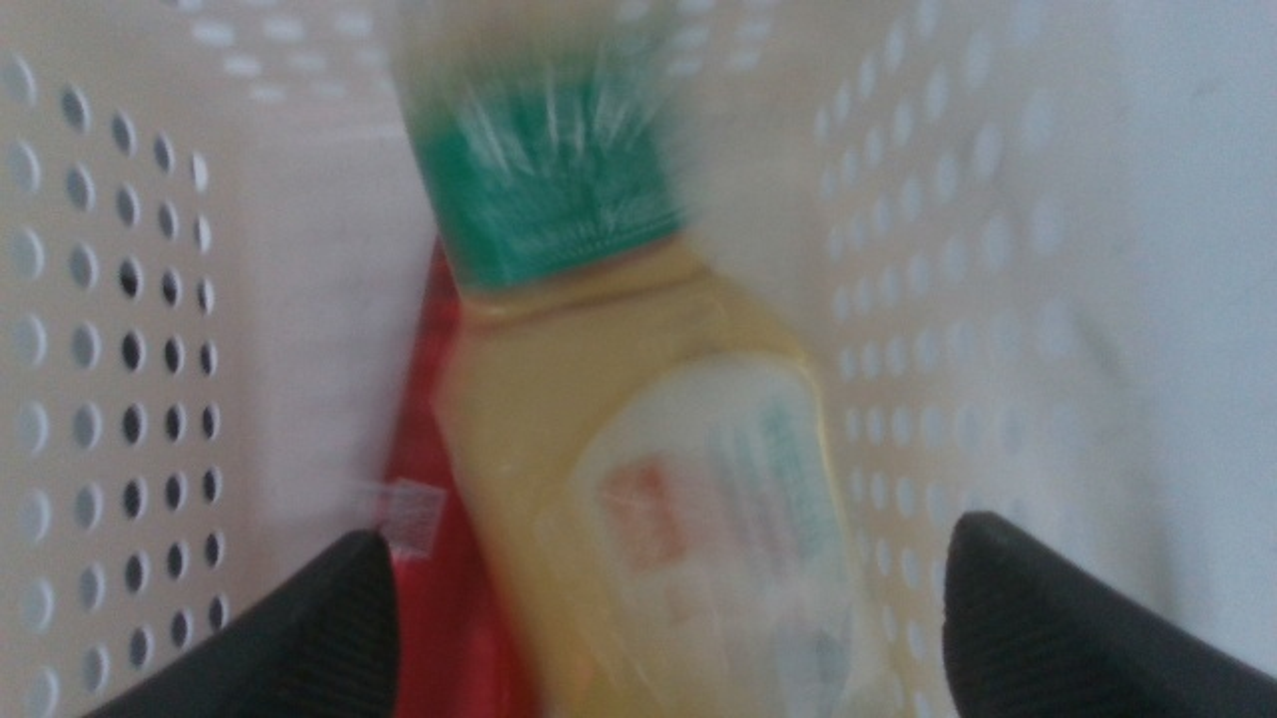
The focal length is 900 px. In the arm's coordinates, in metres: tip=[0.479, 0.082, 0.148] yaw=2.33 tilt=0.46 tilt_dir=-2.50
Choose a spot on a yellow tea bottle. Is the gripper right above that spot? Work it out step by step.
Yellow tea bottle: pixel (631, 399)
Where the gripper would land: (643, 515)
Error right in the picture ≈ -0.002 m
Error up in the picture ≈ 0.027 m
Picture right, in the arm's axes = (cos(yaw), sin(yaw)) = (cos(2.33), sin(2.33)) = (-0.688, 0.725)
Picture up, in the arm's axes = (-sin(yaw), cos(yaw)) = (-0.725, -0.688)
Move = error right × picture right + error up × picture up = -0.002 × (-0.688, 0.725) + 0.027 × (-0.725, -0.688) = (-0.018, -0.020) m
New position = tip + move = (0.479, 0.082) + (-0.018, -0.020) = (0.461, 0.062) m
Length of the move = √((-0.018)² + (-0.020)²) = 0.027 m
Lined up (within 0.02 m)? 0.027 ≥ 0.02, so no
